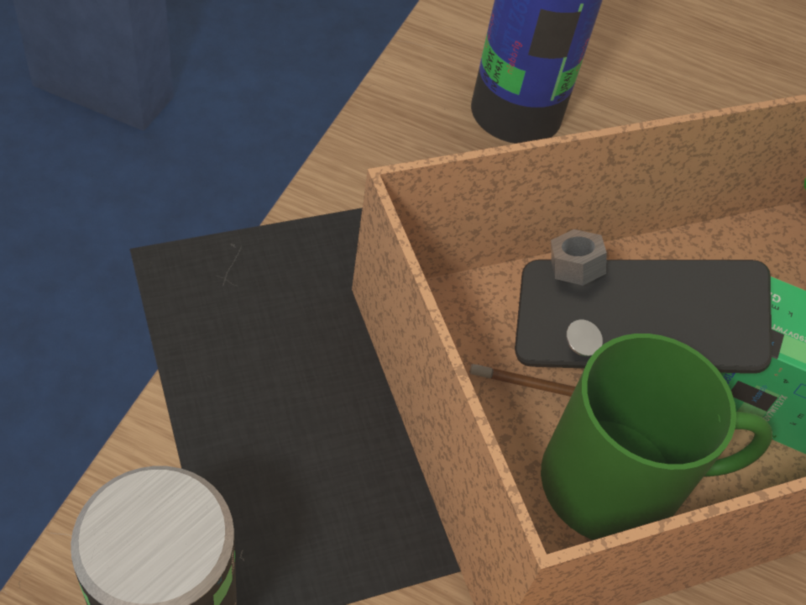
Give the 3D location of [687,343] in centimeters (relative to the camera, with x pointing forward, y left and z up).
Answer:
(61.5, -17.1, -2.4)

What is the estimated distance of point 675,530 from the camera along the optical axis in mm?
498

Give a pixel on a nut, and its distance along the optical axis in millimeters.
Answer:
[578,257], 632 millimeters

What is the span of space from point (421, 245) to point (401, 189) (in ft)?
0.212

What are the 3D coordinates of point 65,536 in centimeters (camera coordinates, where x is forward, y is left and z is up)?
(58.1, 19.2, -13.3)

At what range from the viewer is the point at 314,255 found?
28.42 inches

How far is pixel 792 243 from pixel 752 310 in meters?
0.194

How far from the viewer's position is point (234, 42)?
2.190 m

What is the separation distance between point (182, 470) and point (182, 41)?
72.02 inches

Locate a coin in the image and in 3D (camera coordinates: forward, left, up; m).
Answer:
(583, 337), at (0.624, -0.110, -0.021)

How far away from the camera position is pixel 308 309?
0.693m

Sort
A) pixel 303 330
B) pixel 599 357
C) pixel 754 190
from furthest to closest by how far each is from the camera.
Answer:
pixel 754 190, pixel 303 330, pixel 599 357

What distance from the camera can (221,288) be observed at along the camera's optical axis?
695 mm

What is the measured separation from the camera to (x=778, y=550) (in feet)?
1.994

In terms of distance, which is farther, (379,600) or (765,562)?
(765,562)

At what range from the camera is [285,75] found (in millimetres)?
2148

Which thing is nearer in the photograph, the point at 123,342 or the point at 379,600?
the point at 379,600

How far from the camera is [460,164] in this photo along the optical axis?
2.062 feet

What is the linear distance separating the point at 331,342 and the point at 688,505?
0.822ft
